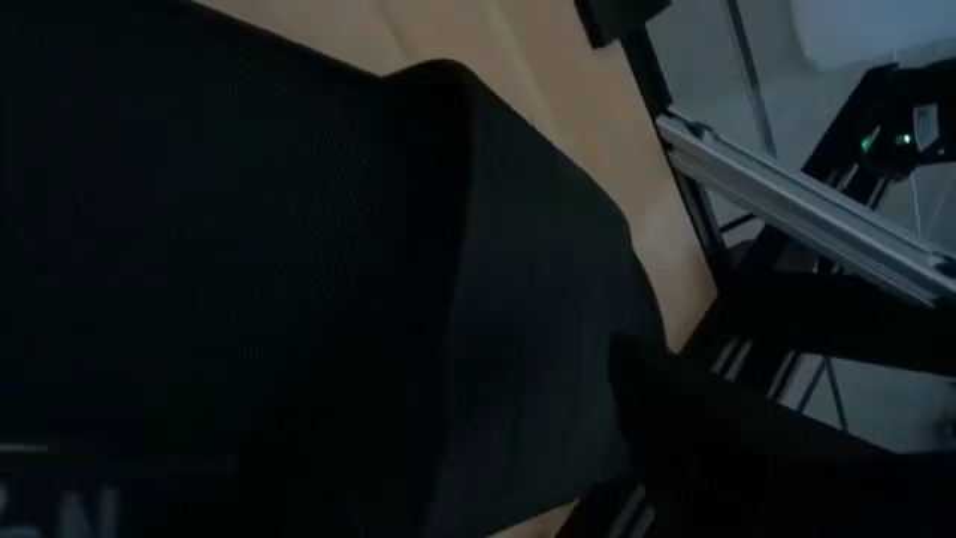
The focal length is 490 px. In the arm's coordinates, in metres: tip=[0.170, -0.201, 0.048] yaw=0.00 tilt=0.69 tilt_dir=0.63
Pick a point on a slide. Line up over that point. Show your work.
Slide: at (299, 256)
Going straight down, the gripper lands at: (445, 343)
Offset right in the image ~ -0.041 m
Offset up in the image ~ 0.023 m
Image right, in the arm's axes = (cos(yaw), sin(yaw)) = (cos(0.00), sin(0.00)) = (1.000, 0.000)
Image up, in the arm's axes = (-sin(yaw), cos(yaw)) = (0.000, 1.000)
Move = offset right * image right + offset up * image up = -0.041 * (1.000, 0.000) + 0.023 * (0.000, 1.000) = (-0.041, 0.023) m
New position = tip + move = (0.170, -0.201) + (-0.041, 0.023) = (0.129, -0.178) m
Length of the move = sqrt((-0.041)**2 + 0.023**2) = 0.047 m
Lined up before the move (within 0.02 m)? 0.047 >= 0.02, so no
